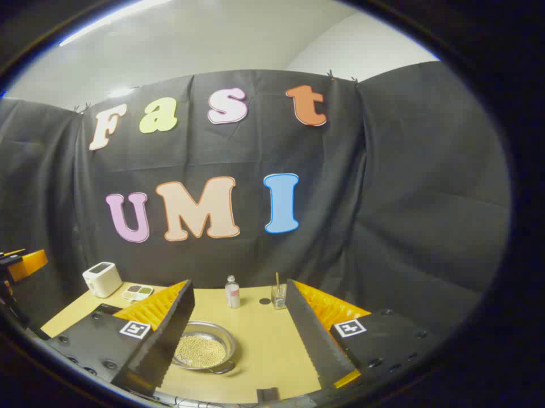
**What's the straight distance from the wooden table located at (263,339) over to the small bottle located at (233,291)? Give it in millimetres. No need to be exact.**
270 mm

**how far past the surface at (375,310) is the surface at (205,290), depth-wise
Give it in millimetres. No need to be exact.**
178 mm

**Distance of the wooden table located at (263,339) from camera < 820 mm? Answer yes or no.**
yes

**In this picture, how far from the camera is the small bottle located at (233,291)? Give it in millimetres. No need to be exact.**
664 mm

